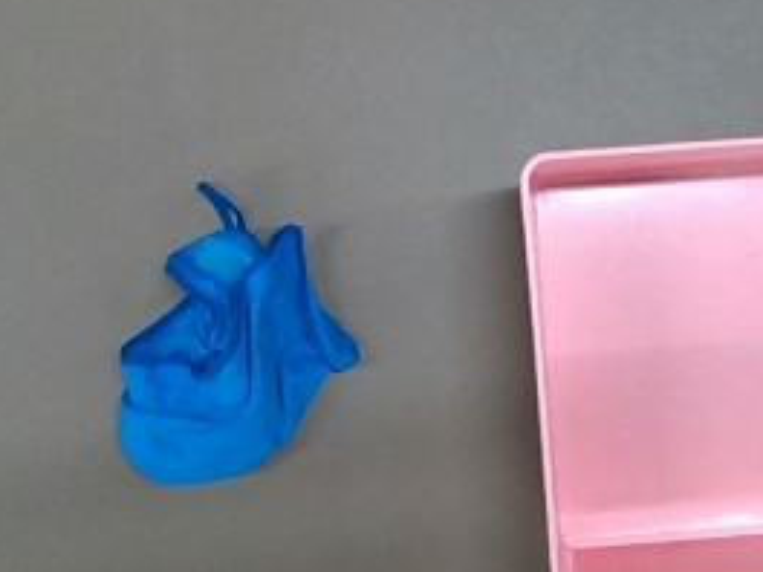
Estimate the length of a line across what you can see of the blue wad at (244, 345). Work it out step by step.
True span ≈ 16.2 cm
Edges: (181, 483), (300, 226)
Span in pixels = √((300 − 181)² + (483 − 226)²) = 283 px
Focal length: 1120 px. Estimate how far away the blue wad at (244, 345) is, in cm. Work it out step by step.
Distance = focal length × true span ÷ span in pixels = 1120 × 16.2 ÷ 283 = 64.1 cm
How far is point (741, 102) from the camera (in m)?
0.643
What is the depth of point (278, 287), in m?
0.632
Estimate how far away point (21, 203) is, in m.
0.649
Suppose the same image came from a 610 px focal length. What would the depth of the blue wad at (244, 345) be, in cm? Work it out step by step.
Distance = focal length × true span ÷ span in pixels = 610 × 16.2 ÷ 283 = 34.9 cm
